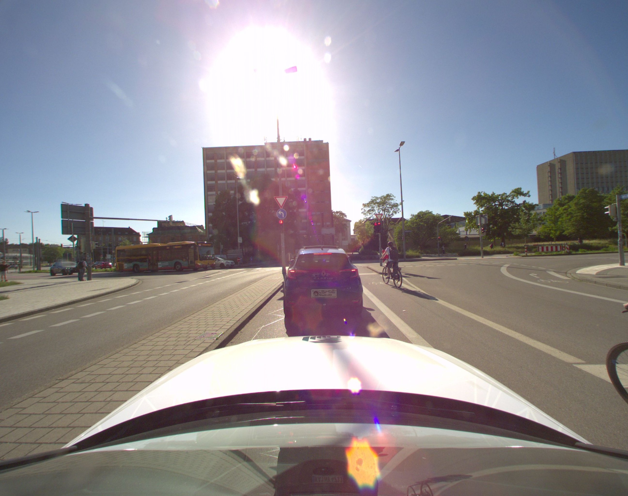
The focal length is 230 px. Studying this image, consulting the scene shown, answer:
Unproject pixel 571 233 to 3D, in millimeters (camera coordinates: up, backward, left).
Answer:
(2645, -47179, -50834)

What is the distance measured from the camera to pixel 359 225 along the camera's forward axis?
257 ft

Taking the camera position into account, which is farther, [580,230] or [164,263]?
[580,230]

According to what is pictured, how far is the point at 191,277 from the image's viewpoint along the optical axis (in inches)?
643

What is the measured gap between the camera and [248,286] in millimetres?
8998

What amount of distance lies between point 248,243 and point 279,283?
43.8 m

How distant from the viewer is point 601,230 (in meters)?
45.4

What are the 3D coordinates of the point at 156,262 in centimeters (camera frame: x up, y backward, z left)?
(-165, -2518, 1738)

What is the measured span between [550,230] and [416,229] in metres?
27.7

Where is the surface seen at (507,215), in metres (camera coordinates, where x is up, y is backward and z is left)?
(5.39, -41.59, -33.41)

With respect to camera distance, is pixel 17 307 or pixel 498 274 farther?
pixel 498 274

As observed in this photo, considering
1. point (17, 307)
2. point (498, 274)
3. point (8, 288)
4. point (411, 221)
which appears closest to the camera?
point (17, 307)

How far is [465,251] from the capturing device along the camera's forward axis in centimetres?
3663

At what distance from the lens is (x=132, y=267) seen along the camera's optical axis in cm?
2630

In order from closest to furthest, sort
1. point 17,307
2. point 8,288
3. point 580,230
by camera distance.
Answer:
1. point 17,307
2. point 8,288
3. point 580,230

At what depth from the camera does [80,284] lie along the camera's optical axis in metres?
15.3

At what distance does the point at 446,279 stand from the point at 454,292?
10.7 feet

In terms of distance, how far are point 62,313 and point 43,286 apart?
13528mm

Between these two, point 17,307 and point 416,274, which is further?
point 416,274

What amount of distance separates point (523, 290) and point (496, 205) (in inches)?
1973

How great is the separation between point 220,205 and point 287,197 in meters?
45.1

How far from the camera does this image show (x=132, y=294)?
987cm

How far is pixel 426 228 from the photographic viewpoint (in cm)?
4088
